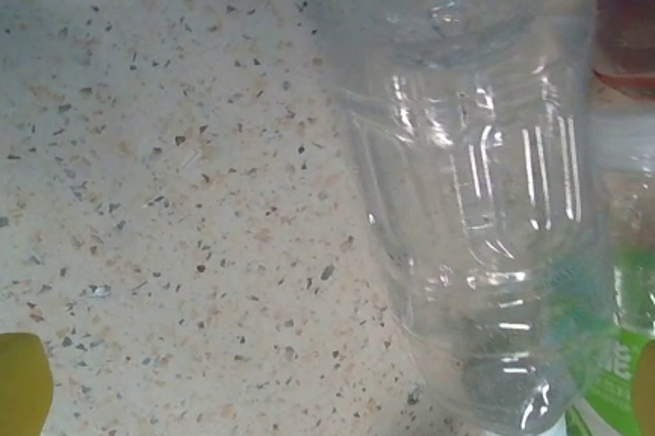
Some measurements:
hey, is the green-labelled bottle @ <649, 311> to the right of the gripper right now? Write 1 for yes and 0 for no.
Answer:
1
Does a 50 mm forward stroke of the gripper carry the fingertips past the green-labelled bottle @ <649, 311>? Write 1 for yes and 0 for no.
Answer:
0
